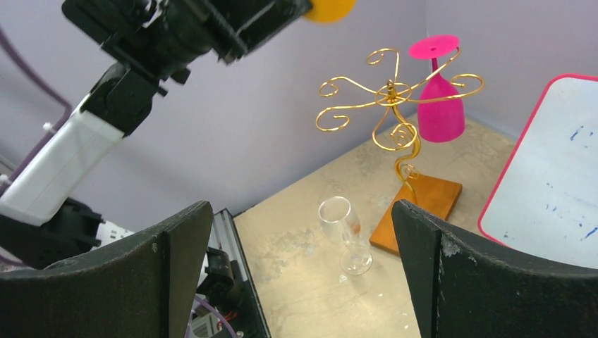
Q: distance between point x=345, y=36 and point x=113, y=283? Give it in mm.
794 mm

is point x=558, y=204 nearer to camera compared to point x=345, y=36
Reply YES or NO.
YES

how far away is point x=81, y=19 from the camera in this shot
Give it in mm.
302 mm

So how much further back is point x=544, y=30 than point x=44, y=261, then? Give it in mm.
151 mm

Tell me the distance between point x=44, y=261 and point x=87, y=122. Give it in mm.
212 mm

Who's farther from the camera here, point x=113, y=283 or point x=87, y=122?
point x=87, y=122

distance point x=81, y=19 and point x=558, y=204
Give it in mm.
679 mm

